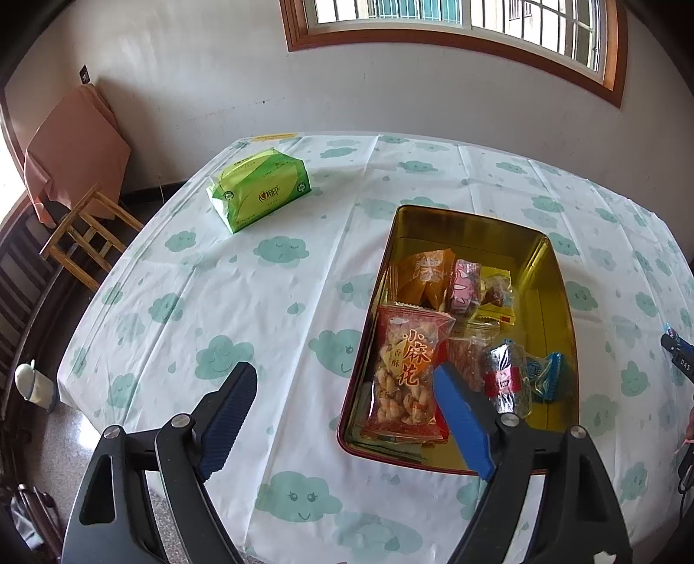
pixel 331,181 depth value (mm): 394
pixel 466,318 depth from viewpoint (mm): 222
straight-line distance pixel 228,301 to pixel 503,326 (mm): 289
